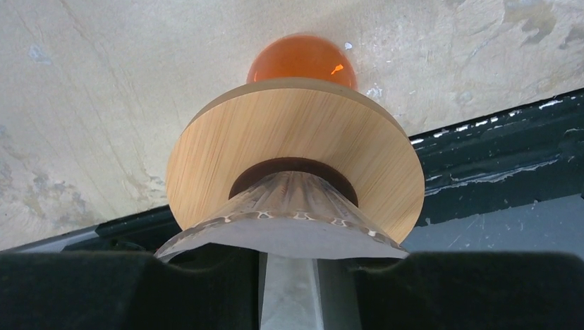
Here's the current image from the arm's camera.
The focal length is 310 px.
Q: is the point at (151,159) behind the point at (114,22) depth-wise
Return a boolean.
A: true
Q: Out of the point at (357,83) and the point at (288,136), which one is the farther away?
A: the point at (357,83)
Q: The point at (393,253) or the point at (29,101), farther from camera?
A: the point at (29,101)
